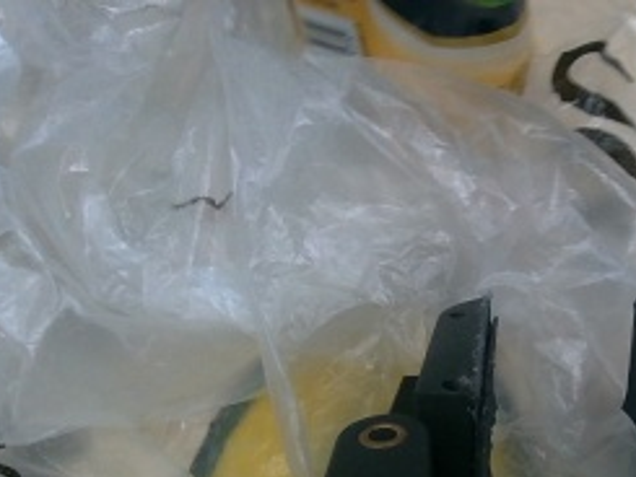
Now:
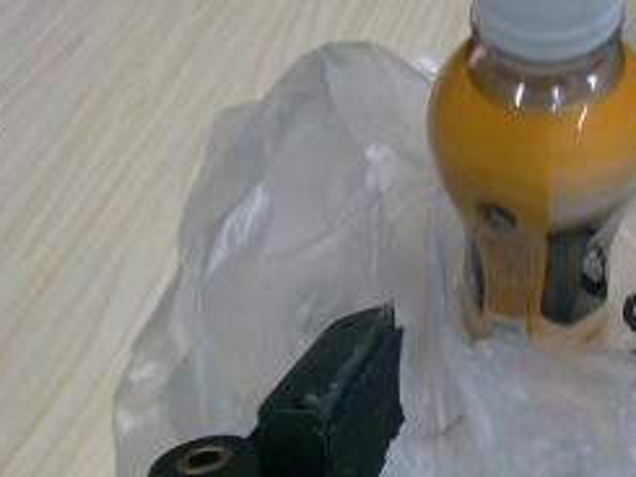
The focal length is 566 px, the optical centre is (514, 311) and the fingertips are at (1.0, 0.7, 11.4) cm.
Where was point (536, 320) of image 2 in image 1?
[369, 15]
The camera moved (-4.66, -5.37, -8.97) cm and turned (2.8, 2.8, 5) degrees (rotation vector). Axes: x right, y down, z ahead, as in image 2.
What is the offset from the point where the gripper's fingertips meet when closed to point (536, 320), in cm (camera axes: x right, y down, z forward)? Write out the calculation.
In image 1: (369, 15)
Lens distortion: small
Without the rotation = (369, 15) rotated by (-2.8, -2.8, -5) degrees = (319, 60)
Shift in y = 60 − 320 = -260 px
Pixels from centre = 60 − 311 = -251 px
Depth = (focal length × move down − pixels from centre × move ahead) / shift = (566 × (-5.37) − (-251) × (-8.97)) / (-260) = (-3039.42 − 2251.47) / (-260) = -5290.89 / (-260) = 20.3 cm
Right of the camera = (x − centre x) × depth / focal length = (536 − 514) × 20.3 / 566 = 0.8 cm
Down from the camera = (y − centre y) × depth / focal length = (320 − 311) × 20.3 / 566 = 0.3 cm
From the fingertips = (right, down, depth) − fingertips = (0.8, 0.3, 20.3) − (1.0, 0.7, 11.4) = (-0.2, -0.4, 8.9) cm
Is that point where the fingertips would close? no
